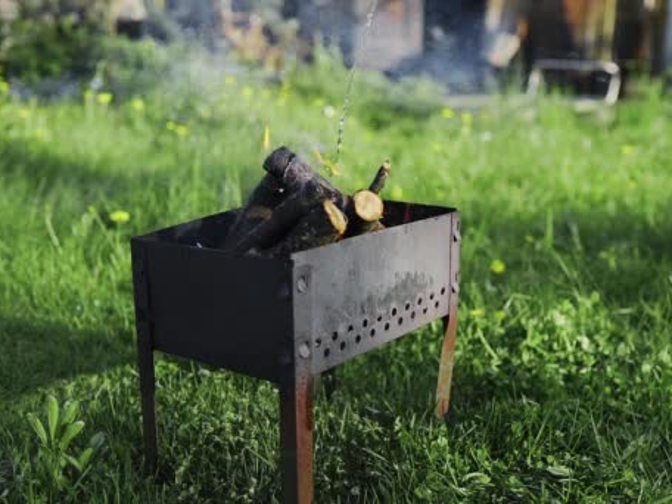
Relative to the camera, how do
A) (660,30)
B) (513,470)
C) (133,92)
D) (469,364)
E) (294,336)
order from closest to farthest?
(294,336) < (513,470) < (469,364) < (133,92) < (660,30)

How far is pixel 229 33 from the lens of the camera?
27.5ft

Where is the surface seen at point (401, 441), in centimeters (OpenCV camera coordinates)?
(19, 55, 252)

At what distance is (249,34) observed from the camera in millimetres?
8354

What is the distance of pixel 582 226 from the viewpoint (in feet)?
15.3

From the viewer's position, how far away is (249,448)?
247cm

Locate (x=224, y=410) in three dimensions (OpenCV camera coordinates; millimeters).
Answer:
(-352, 502, 2748)

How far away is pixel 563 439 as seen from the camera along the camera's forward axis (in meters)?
2.60

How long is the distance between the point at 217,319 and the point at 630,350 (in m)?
1.65

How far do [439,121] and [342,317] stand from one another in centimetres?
492

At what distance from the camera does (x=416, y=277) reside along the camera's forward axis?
238cm

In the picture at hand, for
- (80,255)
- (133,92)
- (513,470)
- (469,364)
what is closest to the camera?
(513,470)

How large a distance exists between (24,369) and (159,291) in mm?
1161

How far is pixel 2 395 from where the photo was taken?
2901mm

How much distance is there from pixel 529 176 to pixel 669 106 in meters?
2.26

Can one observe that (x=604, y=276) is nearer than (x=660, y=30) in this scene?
Yes

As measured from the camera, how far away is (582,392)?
286cm

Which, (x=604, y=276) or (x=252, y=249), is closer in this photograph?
(x=252, y=249)

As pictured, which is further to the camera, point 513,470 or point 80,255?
point 80,255

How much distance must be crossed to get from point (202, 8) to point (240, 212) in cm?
706

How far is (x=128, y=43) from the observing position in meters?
7.30

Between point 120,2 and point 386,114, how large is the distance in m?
3.10

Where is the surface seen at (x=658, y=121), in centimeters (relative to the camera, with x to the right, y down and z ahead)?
(247, -100, 682)
